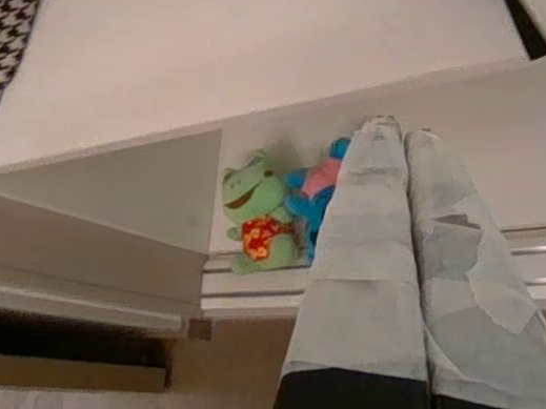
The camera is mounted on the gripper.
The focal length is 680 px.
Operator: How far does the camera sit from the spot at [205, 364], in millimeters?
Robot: 1240 mm
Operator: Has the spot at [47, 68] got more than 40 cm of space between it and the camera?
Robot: yes
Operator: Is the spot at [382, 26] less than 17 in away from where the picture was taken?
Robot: no
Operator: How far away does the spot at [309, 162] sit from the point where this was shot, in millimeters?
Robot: 1112 mm
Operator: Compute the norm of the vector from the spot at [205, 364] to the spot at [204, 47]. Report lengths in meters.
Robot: 0.734 m
